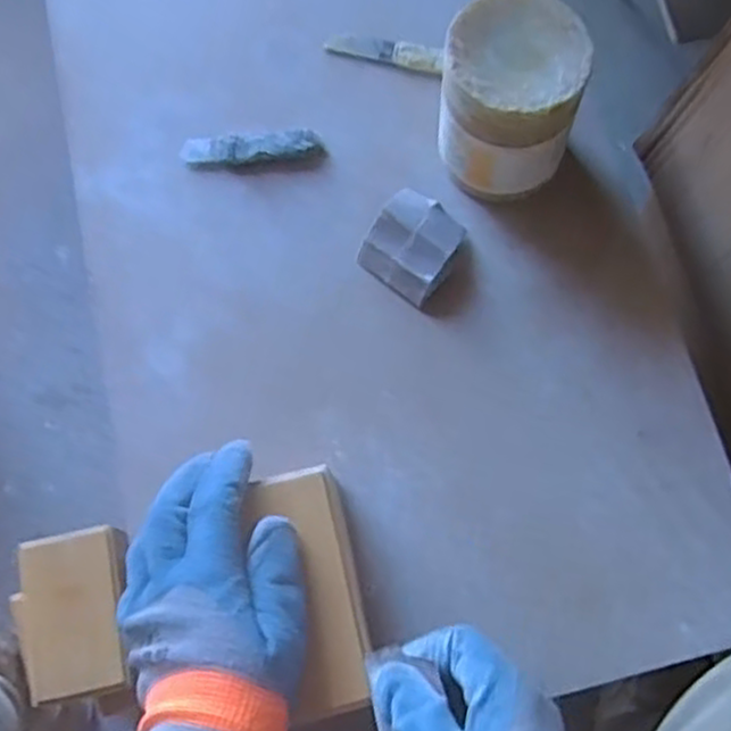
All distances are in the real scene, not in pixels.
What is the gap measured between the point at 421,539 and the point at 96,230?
0.291 m

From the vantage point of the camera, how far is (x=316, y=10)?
614 millimetres

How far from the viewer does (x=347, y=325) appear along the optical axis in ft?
1.784

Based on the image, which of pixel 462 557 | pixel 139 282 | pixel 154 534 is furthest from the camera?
pixel 139 282

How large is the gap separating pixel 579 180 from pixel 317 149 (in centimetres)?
18.1

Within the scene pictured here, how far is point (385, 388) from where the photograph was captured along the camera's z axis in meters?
0.527

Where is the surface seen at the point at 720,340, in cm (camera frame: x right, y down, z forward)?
(25.1, -1.8, 59.0)

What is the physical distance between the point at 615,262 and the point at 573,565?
0.687 feet

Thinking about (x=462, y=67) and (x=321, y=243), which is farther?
(x=321, y=243)

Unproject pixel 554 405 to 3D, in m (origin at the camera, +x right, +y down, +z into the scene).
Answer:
(0.116, 0.025, 0.518)

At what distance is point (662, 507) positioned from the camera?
1.650 ft

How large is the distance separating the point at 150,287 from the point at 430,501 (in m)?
0.225

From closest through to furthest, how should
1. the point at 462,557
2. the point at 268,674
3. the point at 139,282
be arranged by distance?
1. the point at 268,674
2. the point at 462,557
3. the point at 139,282

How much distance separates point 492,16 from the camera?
48.1cm

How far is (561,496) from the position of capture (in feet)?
1.647

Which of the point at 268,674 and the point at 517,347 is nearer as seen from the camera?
the point at 268,674

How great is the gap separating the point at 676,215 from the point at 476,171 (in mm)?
176

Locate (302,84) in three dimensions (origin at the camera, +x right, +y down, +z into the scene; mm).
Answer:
(-43, -195, 596)

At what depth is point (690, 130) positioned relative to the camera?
57.9 cm

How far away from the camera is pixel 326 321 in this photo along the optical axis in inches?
21.54

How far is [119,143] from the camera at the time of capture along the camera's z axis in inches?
22.78

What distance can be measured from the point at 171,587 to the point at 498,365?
0.235 m

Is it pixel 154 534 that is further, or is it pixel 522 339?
pixel 522 339
